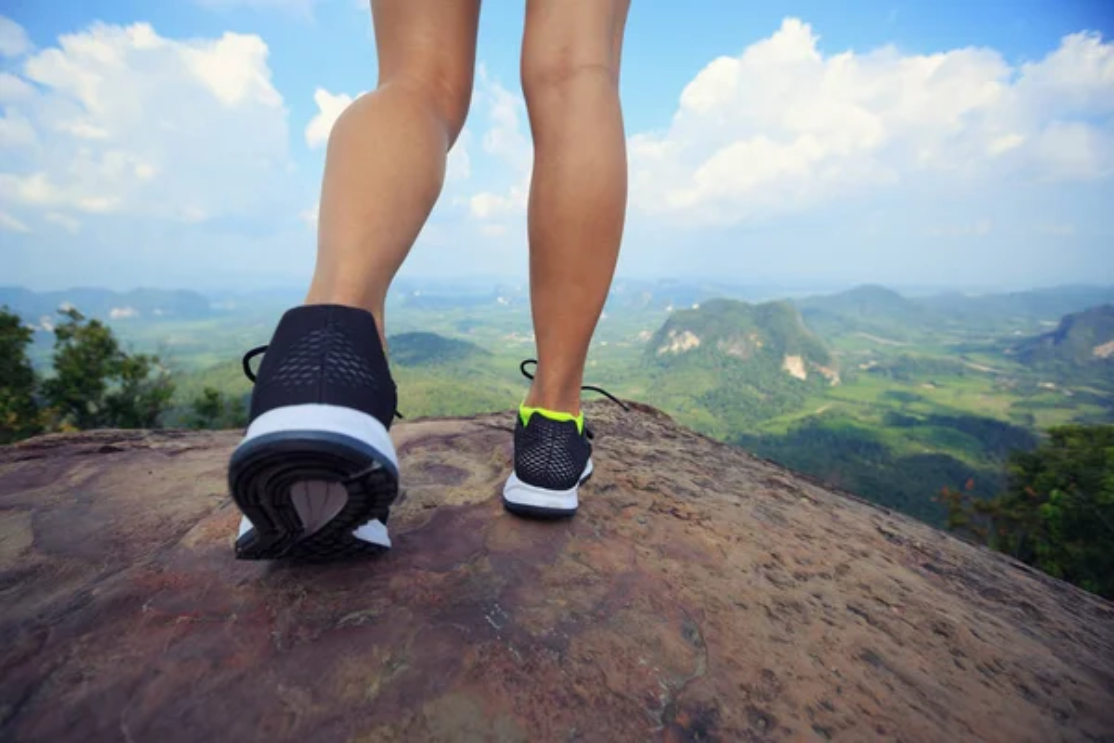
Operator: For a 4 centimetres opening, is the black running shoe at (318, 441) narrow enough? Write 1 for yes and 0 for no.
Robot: 0
